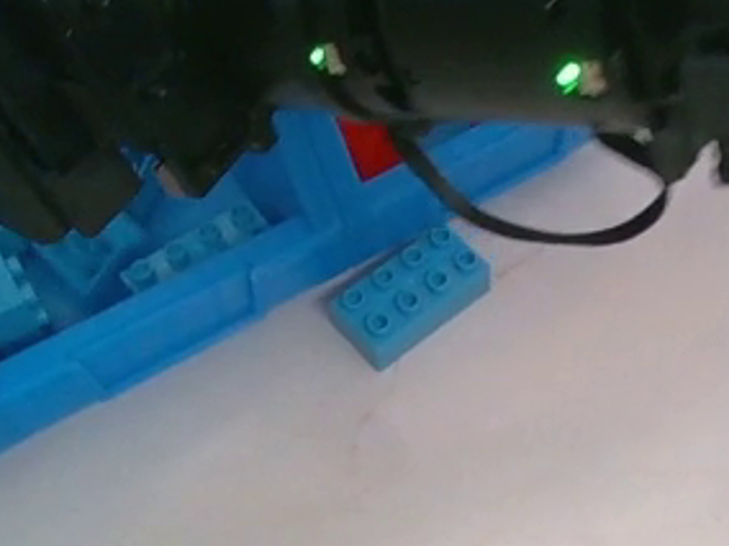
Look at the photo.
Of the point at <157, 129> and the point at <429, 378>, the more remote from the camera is the point at <429, 378>.
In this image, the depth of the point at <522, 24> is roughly 177 millimetres.
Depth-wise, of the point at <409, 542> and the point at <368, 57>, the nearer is the point at <368, 57>.
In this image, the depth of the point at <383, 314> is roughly 417 millimetres.
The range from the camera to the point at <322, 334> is 437 millimetres.
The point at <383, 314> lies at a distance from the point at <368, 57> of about 219 millimetres.
